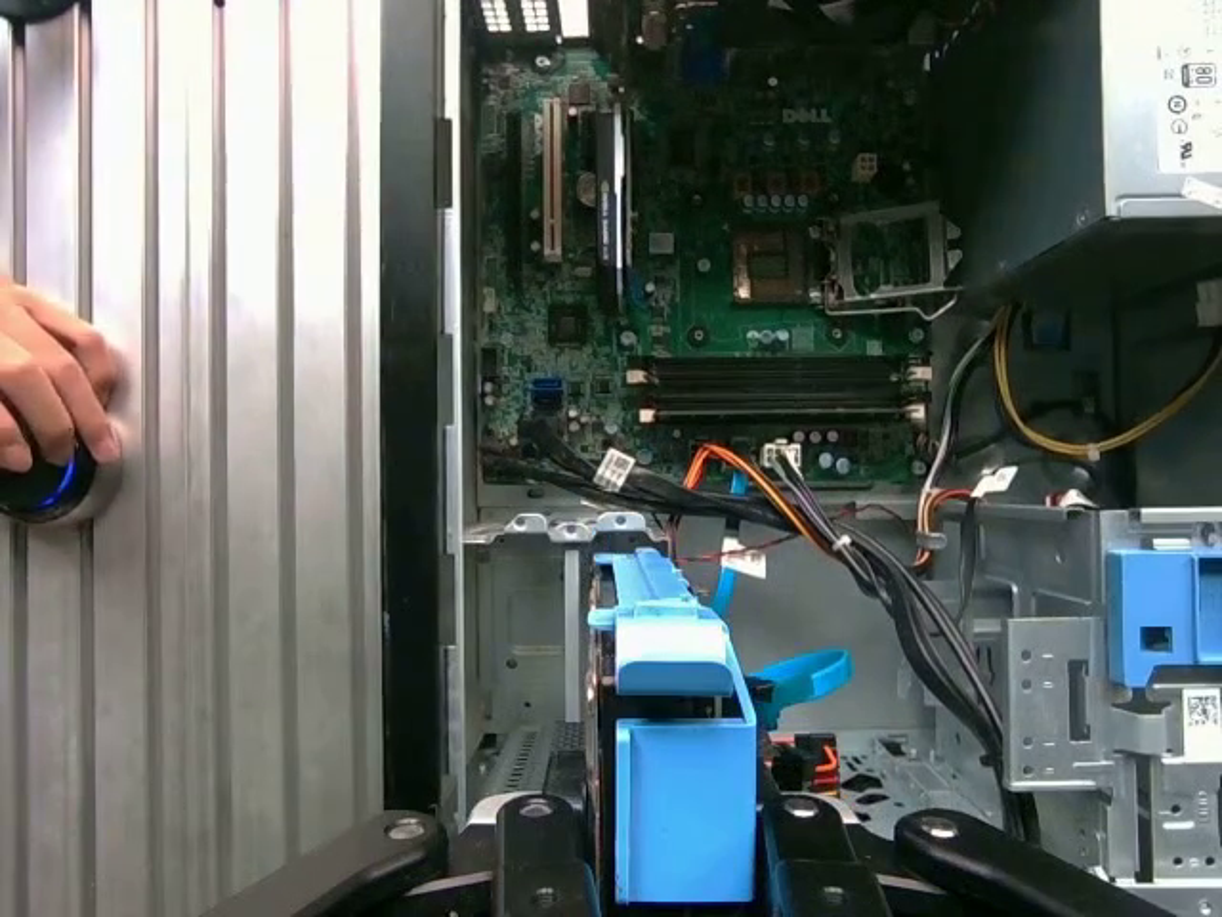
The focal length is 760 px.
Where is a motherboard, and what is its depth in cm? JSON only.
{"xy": [715, 249], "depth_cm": 41.7}
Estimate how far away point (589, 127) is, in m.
0.412
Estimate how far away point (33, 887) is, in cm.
43.6
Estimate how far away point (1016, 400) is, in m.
0.419
